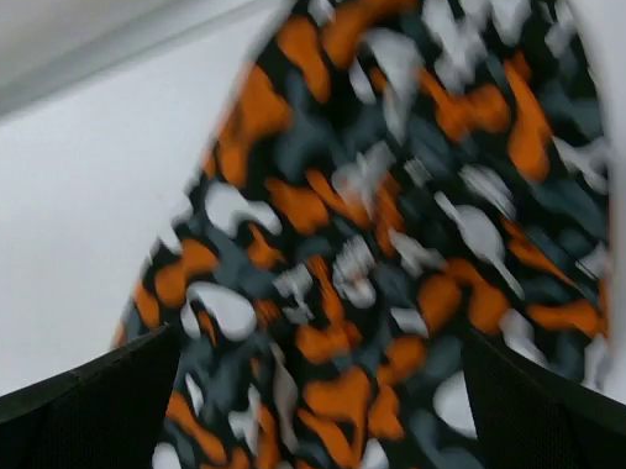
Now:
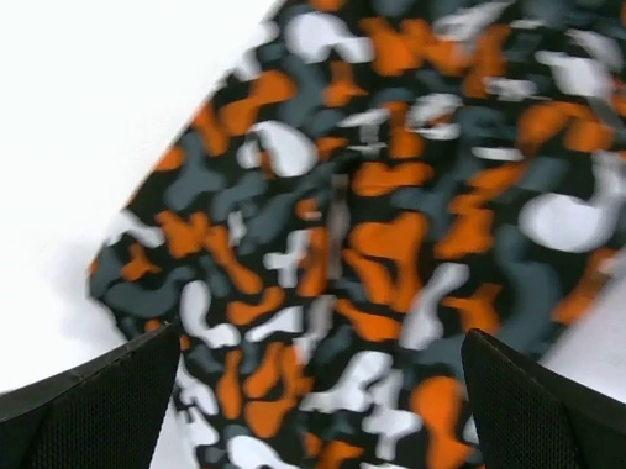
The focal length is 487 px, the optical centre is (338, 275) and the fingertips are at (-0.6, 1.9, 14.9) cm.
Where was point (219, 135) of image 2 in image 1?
[157, 306]
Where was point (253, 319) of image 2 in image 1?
out of view
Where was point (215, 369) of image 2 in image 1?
out of view
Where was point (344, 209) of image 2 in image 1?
[288, 375]
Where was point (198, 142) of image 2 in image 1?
[138, 315]
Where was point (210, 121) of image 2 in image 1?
[148, 294]
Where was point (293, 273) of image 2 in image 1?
[254, 436]
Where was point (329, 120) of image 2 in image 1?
[258, 280]
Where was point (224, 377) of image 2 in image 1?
out of view
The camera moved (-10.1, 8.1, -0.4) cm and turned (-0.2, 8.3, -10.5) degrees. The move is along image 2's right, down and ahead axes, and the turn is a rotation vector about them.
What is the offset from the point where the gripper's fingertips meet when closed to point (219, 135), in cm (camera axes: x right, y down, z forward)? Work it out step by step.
Match in image 1: (157, 306)
Lens distortion: small
Without the rotation = (157, 306) rotated by (0.2, -8.3, 10.5) degrees = (69, 264)
Parallax in x = 69 - 219 = -150 px
Pixels from centre = 69 - 338 = -269 px
Depth = (focal length × move right - pixels from centre × move ahead) / parallax = (487 × (-10.1) - (-269) × (-0.4)) / (-150) = (-4918.7 - 107.6) / (-150) = -5026.3 / (-150) = 33.5 cm
Right of the camera = (x - centre x) × depth / focal length = (219 - 338) × 33.5 / 487 = -8.2 cm
Down from the camera = (y - centre y) × depth / focal length = (135 - 275) × 33.5 / 487 = -9.6 cm
Offset = (right, down, depth) - fingertips = (-8.2, -9.6, 33.5) - (-0.6, 1.9, 14.9) = (-7.6, -11.5, 18.6) cm
Is that point where the fingertips would close? no
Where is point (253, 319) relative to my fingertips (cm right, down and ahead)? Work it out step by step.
Match in image 1: out of view, so can't triangulate
Depth by eye ≈ 32.4 cm
Right of the camera = (x - centre x) × depth / focal length = (253 - 338) × 32.4 / 487 = -5.7 cm
Down from the camera = (y - centre y) × depth / focal length = (319 - 275) × 32.4 / 487 = 2.9 cm
Offset = (right, down, depth) - fingertips = (-5.7, 2.9, 32.4) - (-0.6, 1.9, 14.9) = (-5.1, 1.0, 17.5) cm
Is that point where the fingertips would close? no
